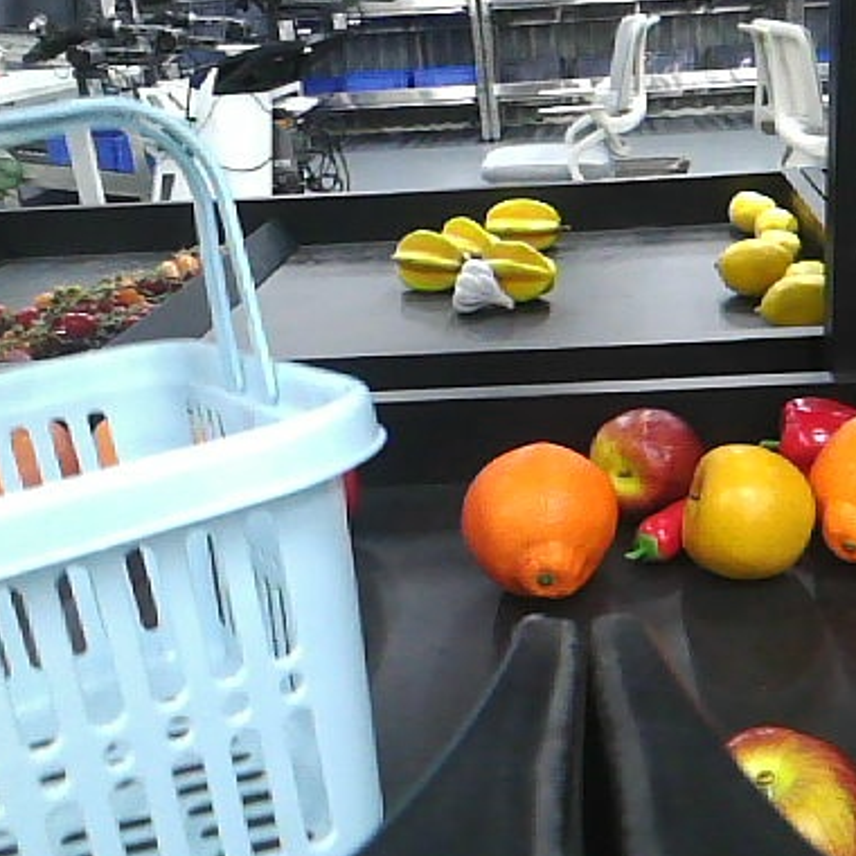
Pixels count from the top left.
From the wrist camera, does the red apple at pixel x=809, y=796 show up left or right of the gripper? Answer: right
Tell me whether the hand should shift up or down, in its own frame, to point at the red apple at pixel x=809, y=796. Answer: down
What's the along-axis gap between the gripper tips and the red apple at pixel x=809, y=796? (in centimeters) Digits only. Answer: 22.3
